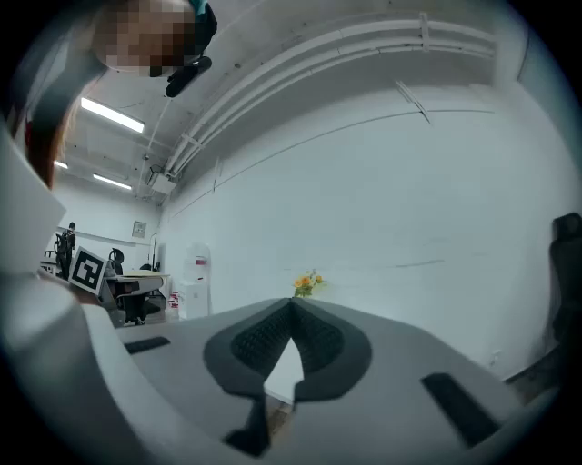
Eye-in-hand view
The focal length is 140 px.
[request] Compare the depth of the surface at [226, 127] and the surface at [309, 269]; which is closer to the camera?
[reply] surface at [309, 269]
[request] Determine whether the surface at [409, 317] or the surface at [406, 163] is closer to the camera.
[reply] surface at [409, 317]
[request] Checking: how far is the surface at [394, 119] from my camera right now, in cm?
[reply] 57.0
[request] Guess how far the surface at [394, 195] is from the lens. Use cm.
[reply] 56.7
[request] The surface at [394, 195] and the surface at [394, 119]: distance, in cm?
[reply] 51.3
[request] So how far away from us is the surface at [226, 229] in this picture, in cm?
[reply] 116.0
